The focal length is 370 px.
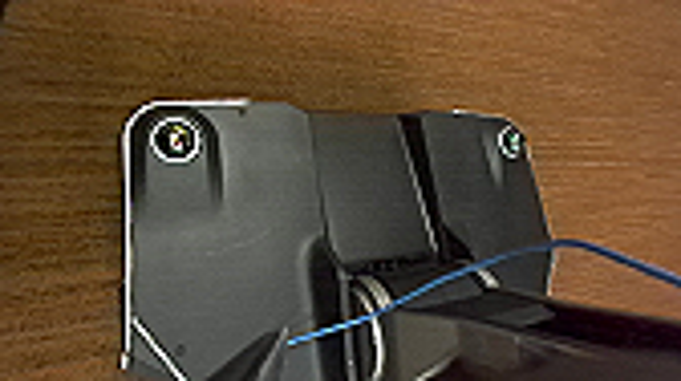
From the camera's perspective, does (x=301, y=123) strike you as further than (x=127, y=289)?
Yes

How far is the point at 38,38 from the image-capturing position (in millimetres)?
623

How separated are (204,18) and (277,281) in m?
0.605

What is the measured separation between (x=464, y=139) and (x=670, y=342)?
0.407m

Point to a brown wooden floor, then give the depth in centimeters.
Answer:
(334, 50), 70.1 centimeters

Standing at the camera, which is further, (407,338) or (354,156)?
(354,156)

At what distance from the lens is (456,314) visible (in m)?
0.340

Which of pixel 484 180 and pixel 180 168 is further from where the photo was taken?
pixel 484 180

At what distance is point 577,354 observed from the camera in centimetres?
22.0

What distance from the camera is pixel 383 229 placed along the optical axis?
543 mm

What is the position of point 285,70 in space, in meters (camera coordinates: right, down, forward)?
(-0.097, -0.212, 0.653)

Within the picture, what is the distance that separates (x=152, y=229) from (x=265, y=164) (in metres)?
0.150

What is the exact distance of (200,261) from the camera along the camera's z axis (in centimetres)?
41.6

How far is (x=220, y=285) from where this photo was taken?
1.369 feet

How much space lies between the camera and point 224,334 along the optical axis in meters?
0.407

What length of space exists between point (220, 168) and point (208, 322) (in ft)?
0.580

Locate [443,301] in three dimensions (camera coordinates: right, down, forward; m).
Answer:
(0.104, 0.112, 0.367)

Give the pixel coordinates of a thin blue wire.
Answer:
(610, 253)

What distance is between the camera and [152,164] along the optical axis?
413mm
